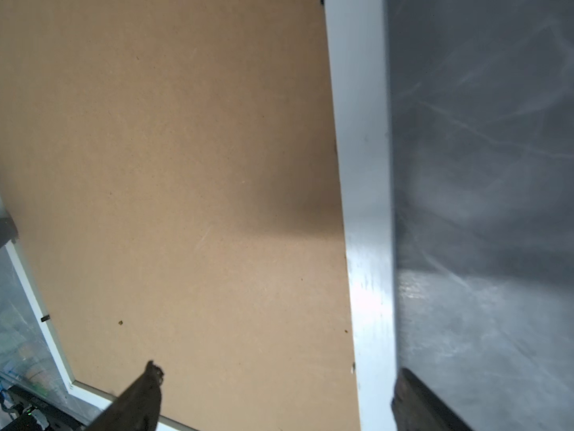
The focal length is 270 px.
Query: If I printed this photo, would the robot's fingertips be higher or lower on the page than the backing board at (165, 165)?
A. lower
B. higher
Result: A.
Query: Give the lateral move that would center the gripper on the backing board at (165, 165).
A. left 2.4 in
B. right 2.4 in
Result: A.
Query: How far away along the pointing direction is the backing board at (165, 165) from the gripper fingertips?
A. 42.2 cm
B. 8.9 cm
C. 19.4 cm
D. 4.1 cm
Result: B.
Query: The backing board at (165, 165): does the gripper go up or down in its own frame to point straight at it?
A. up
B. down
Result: A.
